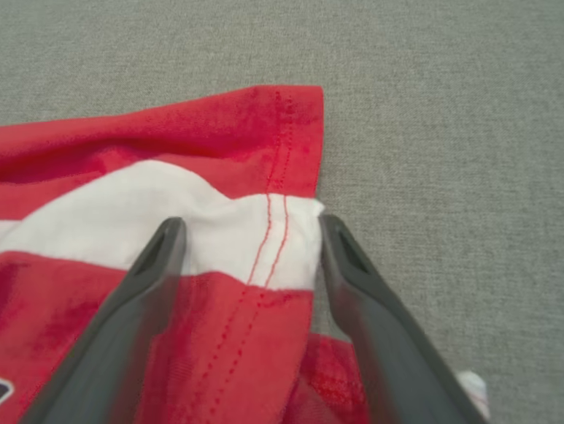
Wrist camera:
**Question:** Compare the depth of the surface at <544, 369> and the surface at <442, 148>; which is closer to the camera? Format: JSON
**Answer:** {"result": "surface at <544, 369>"}

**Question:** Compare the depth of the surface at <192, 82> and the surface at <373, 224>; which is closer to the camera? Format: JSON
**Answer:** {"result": "surface at <373, 224>"}

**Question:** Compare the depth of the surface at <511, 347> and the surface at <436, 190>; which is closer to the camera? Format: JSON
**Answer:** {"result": "surface at <511, 347>"}

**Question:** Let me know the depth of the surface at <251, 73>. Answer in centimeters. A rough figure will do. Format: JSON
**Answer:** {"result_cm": 18}

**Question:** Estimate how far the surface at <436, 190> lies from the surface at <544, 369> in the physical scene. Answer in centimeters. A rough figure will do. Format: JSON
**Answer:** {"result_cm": 7}

